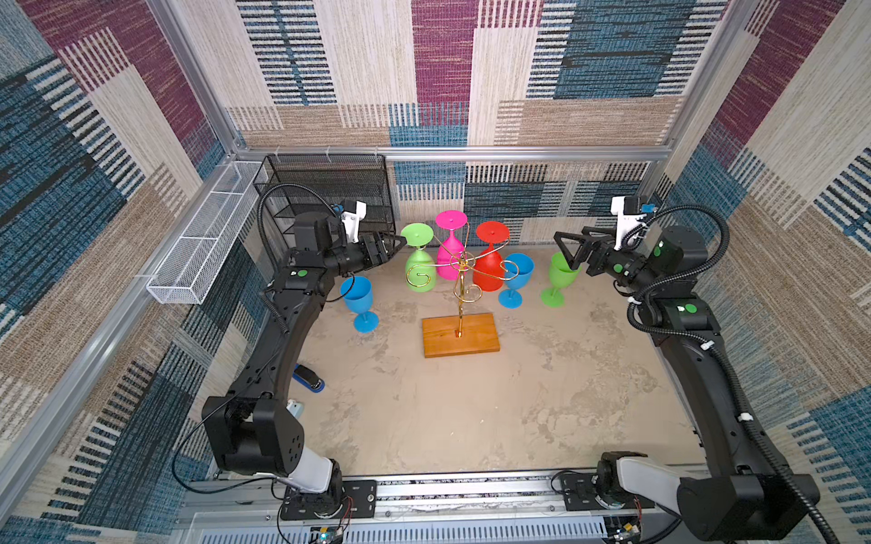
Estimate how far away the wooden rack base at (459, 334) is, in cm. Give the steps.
Actual size ~ 22.0 cm
Opposite edges: (421, 338), (497, 331)
Size in the image = sqrt((497 - 421)**2 + (338 - 331)**2) = 76 px
Focal length ~ 340 px
Distance = focal length * actual size / size in the image = 340 * 22.0 / 76 = 98.4 cm
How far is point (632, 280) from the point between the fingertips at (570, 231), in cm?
15.2
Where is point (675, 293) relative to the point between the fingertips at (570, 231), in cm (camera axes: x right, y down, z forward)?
10.6, 11.8, -15.1
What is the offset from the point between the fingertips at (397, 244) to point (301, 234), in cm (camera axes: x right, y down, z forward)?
-14.0, 0.4, -17.7
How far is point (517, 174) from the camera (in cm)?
104.9
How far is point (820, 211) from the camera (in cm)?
59.2
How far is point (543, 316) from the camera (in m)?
1.050
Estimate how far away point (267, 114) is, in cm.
88.0
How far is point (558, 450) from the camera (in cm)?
81.4
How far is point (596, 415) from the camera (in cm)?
85.9
